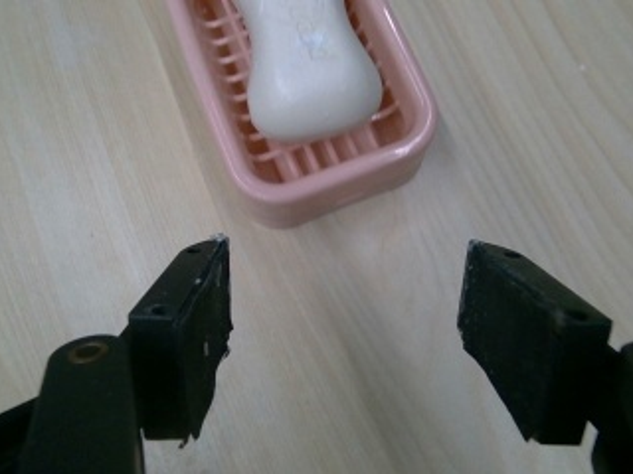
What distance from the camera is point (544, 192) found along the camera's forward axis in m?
0.191

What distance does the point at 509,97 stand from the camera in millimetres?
199

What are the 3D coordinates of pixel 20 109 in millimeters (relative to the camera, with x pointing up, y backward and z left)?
(60, -197, 140)

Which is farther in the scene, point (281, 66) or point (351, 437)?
point (351, 437)

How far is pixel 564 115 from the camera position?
198 mm

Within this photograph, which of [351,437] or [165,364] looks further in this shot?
[351,437]

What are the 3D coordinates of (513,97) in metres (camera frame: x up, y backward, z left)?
(0.064, -0.199, -0.090)

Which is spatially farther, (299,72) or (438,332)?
(438,332)

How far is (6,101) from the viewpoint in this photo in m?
0.198

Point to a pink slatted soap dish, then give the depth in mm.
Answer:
(331, 168), 160 mm

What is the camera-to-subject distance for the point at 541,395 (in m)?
0.072

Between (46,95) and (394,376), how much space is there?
0.669 feet

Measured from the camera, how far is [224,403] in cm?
17.3

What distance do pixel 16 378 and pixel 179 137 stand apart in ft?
0.406

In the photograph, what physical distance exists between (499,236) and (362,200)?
0.199 ft

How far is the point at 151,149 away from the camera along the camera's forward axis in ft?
0.635

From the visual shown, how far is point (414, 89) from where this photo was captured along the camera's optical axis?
0.163m

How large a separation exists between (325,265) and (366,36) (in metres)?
0.098
